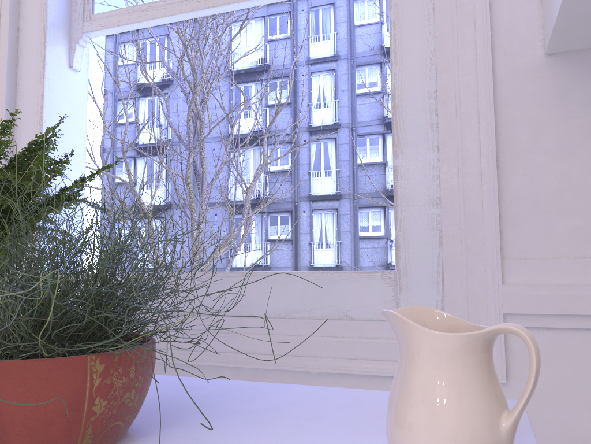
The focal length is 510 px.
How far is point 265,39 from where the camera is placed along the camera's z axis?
5003 millimetres

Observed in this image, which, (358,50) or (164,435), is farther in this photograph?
(358,50)

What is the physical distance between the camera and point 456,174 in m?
1.07

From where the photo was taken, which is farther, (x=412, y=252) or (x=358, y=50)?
(x=358, y=50)

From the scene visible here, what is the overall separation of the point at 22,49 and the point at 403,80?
116 cm

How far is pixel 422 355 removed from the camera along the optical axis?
456 mm

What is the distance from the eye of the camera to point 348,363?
1099 millimetres

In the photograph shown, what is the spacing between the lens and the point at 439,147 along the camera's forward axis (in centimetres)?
108

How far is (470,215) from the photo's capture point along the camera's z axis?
3.43 feet

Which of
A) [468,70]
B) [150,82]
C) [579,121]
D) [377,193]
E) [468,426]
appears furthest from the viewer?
[377,193]

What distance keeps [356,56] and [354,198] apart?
130 centimetres

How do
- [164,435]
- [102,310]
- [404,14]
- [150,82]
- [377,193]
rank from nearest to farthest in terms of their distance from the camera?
1. [102,310]
2. [164,435]
3. [404,14]
4. [150,82]
5. [377,193]

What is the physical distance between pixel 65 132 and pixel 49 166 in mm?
822

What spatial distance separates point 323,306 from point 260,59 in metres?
4.24

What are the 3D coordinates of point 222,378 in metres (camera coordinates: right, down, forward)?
(-0.17, 0.37, 1.21)

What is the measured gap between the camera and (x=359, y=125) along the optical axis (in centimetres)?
461

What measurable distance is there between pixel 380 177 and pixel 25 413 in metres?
4.19

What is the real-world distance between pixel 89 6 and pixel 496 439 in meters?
1.68

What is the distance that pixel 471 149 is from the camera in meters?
1.06

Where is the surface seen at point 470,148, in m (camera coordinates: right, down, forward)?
(0.36, -0.15, 1.06)

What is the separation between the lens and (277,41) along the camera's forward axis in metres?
4.96

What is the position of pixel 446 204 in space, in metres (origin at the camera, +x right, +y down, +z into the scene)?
(0.32, -0.04, 1.07)

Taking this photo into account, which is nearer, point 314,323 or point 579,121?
point 579,121
